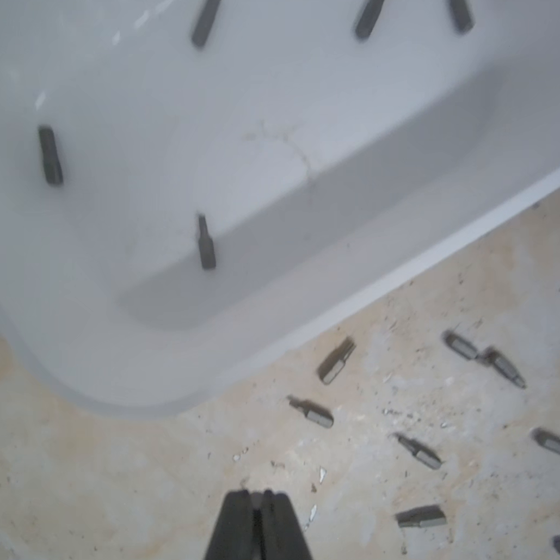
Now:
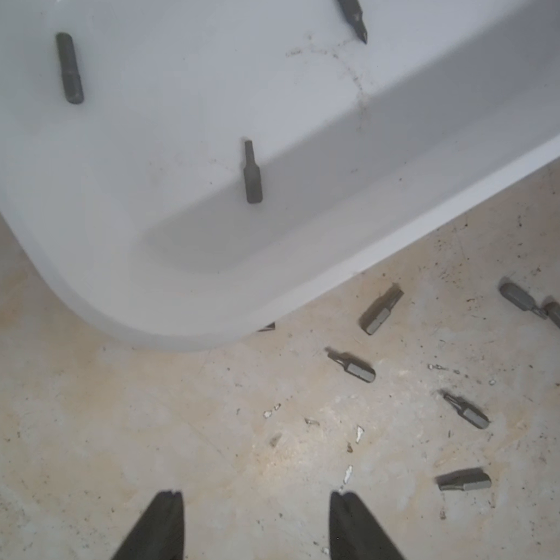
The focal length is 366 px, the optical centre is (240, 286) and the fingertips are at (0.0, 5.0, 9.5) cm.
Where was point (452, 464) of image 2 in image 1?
[410, 502]
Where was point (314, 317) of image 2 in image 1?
[275, 368]
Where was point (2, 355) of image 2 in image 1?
out of view
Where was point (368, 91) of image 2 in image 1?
[316, 168]
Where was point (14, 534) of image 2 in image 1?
out of view
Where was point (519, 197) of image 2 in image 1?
[459, 258]
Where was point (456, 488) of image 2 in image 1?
[413, 525]
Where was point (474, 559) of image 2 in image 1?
out of view
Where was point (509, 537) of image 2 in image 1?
out of view
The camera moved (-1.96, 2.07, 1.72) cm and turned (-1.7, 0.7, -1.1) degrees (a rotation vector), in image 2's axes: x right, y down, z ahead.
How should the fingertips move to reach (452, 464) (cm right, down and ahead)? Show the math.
Same point in image 1: (410, 502)
Lens distortion: small
With the camera's turn undone = (410, 502) rotated by (1.7, -0.7, 1.1) degrees = (398, 490)
Disparity in x = 398 - 452 = -54 px
Pixels from centre = 398 - 240 = 158 px
Depth = (focal length · move right - pixels from centre · move ahead) / disparity = (366 · (-1.96) - 158 · 1.72) / (-54) = (-717.36 - 271.76) / (-54) = -989.12 / (-54) = 18.3 cm
Right of the camera ≈ 10.6 cm
Down from the camera ≈ 8.3 cm
From the fingertips = (right, down, depth) - fingertips = (10.6, 8.3, 18.3) - (0.0, 5.0, 9.5) = (10.6, 3.3, 8.8) cm
Between the fingers? no
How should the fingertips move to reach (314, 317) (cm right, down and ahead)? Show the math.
Same point in image 1: (275, 368)
Lens distortion: small
With the camera's turn undone = (275, 368) rotated by (1.7, -0.7, 1.1) degrees = (269, 357)
Disparity in x = 269 - 314 = -45 px
Pixels from centre = 269 - 240 = 29 px
Depth = (focal length · move right - pixels from centre · move ahead) / disparity = (366 · (-1.96) - 29 · 1.72) / (-45) = (-717.36 - 49.88) / (-45) = -767.24 / (-45) = 17.0 cm
Right of the camera = (x - centre x) · depth / focal length = (314 - 240) · 17.0 / 366 = 3.4 cm
Down from the camera = (y - centre y) · depth / focal length = (317 - 286) · 17.0 / 366 = 1.4 cm
From the fingertips = (right, down, depth) - fingertips = (3.4, 1.4, 17.0) - (0.0, 5.0, 9.5) = (3.4, -3.6, 7.5) cm
Between the fingers? no
